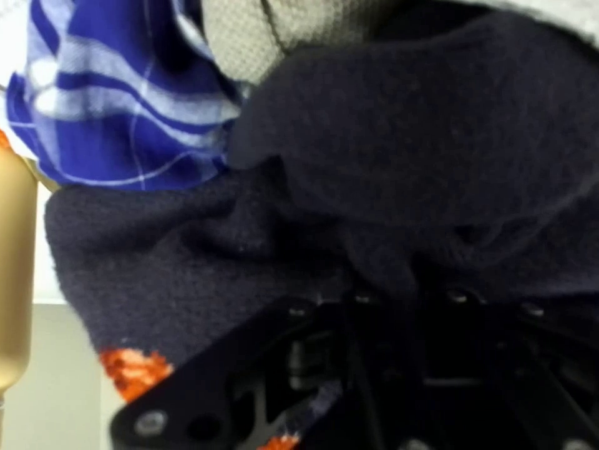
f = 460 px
**How far is pixel column 356, row 69 from where the picture was taken? [centimeters] Round it.**
11 centimeters.

**Where along the depth axis is pixel column 10, row 109, counting from the camera? [centimeters] Round it.**
18 centimeters.

**Which has the lower depth value, pixel column 438, row 135 or the blue checked cloth near column 132, row 112?**
Pixel column 438, row 135.

**Distance of pixel column 302, row 167 from the lens? [centimeters] Round it.**
12 centimeters.

